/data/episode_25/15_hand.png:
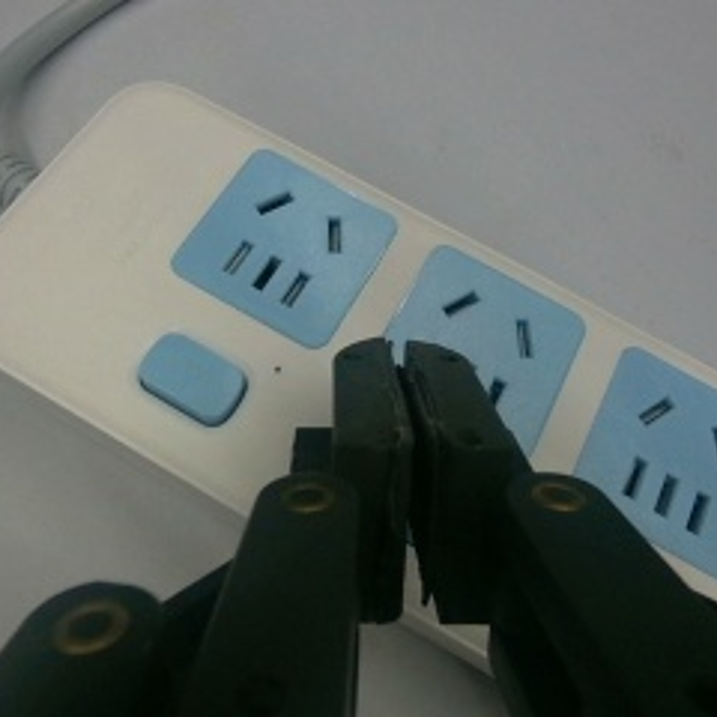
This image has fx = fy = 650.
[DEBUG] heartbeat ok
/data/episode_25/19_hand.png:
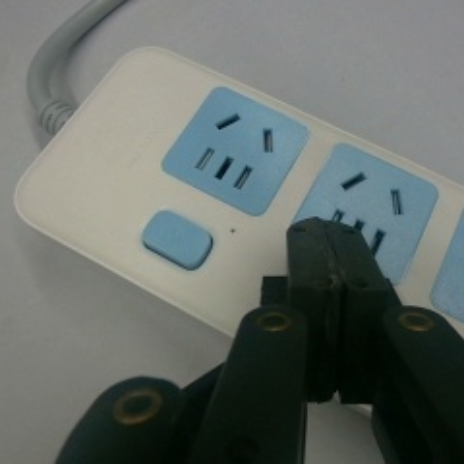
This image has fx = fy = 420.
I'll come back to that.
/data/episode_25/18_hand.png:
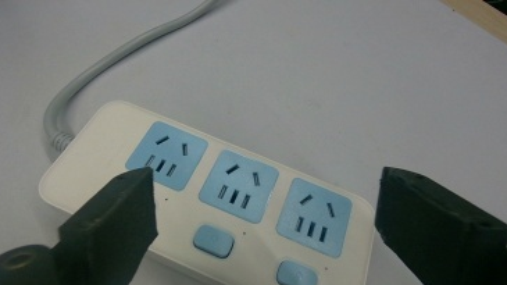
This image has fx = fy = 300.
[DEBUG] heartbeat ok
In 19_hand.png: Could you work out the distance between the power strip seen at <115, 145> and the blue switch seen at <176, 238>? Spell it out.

Thirty-six millimetres.

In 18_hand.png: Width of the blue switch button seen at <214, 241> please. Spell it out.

Twelve millimetres.

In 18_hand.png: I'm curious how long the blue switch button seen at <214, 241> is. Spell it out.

Eighteen millimetres.

